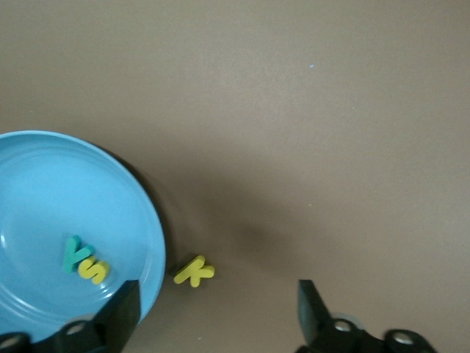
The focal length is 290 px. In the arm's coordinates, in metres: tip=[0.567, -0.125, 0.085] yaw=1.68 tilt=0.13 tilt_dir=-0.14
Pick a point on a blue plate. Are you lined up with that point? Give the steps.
Blue plate: pixel (64, 189)
Going straight down, the gripper lands at: (229, 226)
Offset right in the image ≈ -0.147 m
Offset up in the image ≈ 0.038 m
Image right, in the arm's axes = (cos(yaw), sin(yaw)) = (cos(1.68), sin(1.68)) = (-0.109, 0.994)
Image up, in the arm's axes = (-sin(yaw), cos(yaw)) = (-0.994, -0.109)
Move = offset right * image right + offset up * image up = -0.147 * (-0.109, 0.994) + 0.038 * (-0.994, -0.109) = (-0.022, -0.150) m
Target = tip + move = (0.567, -0.125) + (-0.022, -0.150) = (0.545, -0.275) m
Distance to move = sqrt((-0.022)^2 + (-0.150)^2) = 0.152 m
Lined up (within 0.02 m)? 0.152 >= 0.02, so no
